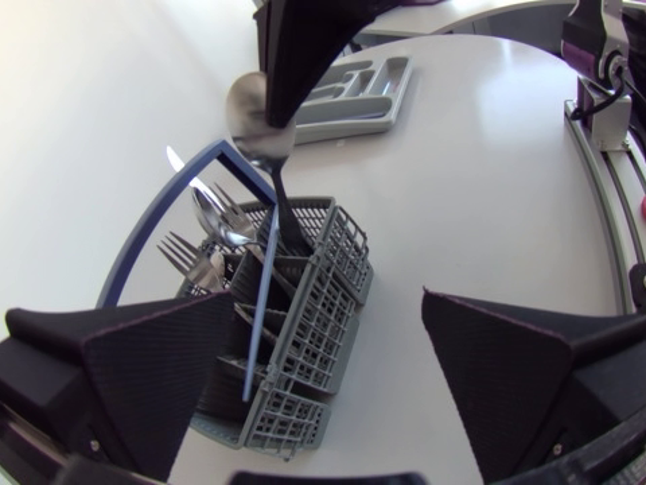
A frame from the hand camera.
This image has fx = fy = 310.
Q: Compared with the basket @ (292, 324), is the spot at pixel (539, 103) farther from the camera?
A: yes
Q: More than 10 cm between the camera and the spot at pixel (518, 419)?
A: no
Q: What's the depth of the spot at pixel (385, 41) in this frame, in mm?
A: about 1002 mm
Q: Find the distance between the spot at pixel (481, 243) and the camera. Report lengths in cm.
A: about 30.1 cm
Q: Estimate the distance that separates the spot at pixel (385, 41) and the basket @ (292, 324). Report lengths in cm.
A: about 119.3 cm
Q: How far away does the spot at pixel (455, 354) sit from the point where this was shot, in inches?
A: about 3.2 in
